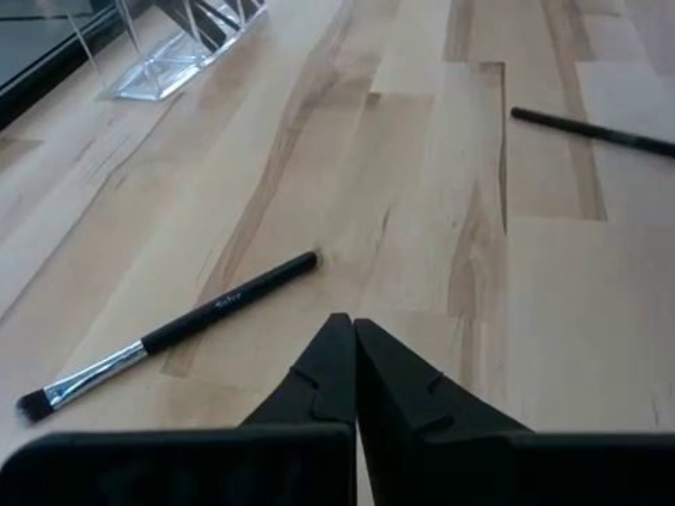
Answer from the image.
- closest to cam between the bristle-tipped brush at <172, 333> and point <26, 232>?
- The bristle-tipped brush at <172, 333>
- From this vantage point, how far off is point <210, 360>?
- 182 millimeters
- Tell me the distance from the viewpoint to point <585, 366>.
- 166 millimeters
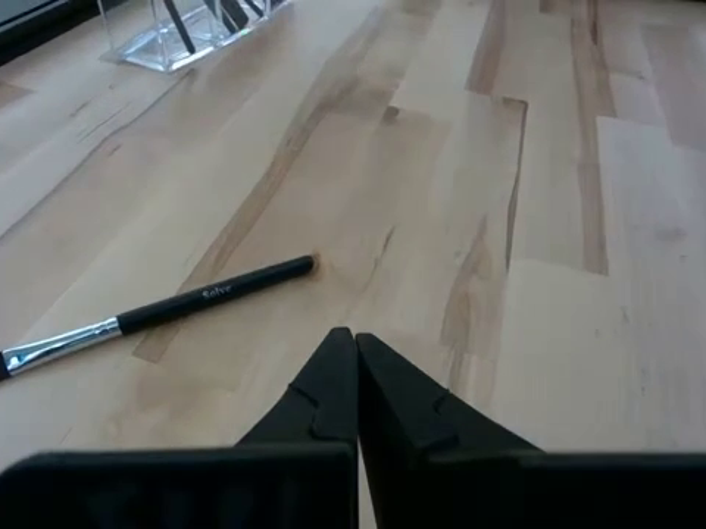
- closest to cam between point <459, 238> and the makeup brush at <143, 318>?
- The makeup brush at <143, 318>
- From this vantage point, how far off is point <449, 431>?
- 64 millimeters
- Tell me the distance from the viewpoint to point <584, 426>.
- 171 millimeters
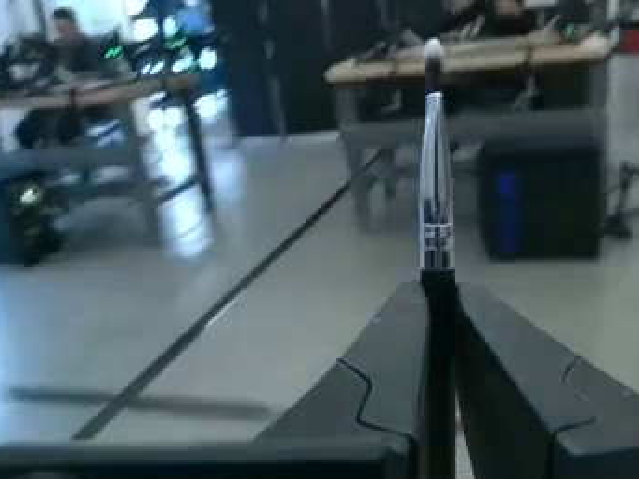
- closest to cam between point <97, 277> and the slim brush at <435, 160>?
- The slim brush at <435, 160>
- From this vantage point, how far off is point <244, 52>?
- 4943 millimeters
- Tell me the distance from the viewpoint to point <405, 236>.
- 2887 millimeters
